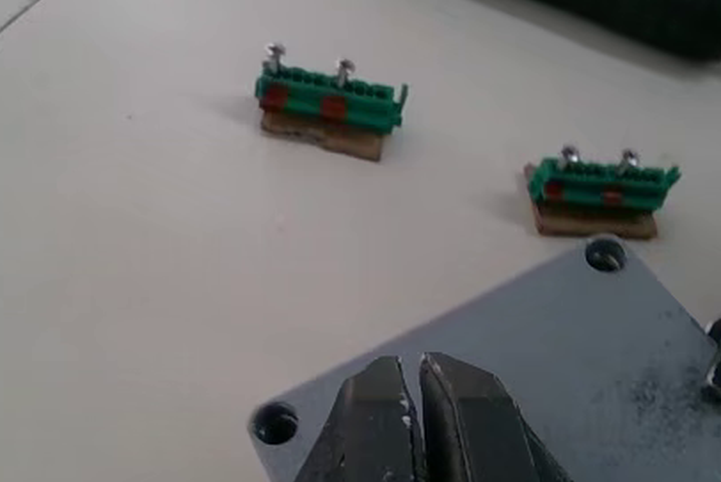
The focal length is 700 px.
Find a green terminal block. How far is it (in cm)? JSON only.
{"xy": [625, 185], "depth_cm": 22.6}
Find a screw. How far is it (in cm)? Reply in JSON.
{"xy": [276, 48], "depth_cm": 22.4}
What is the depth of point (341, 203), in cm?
22.3
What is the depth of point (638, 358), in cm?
11.9
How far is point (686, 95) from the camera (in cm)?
28.6
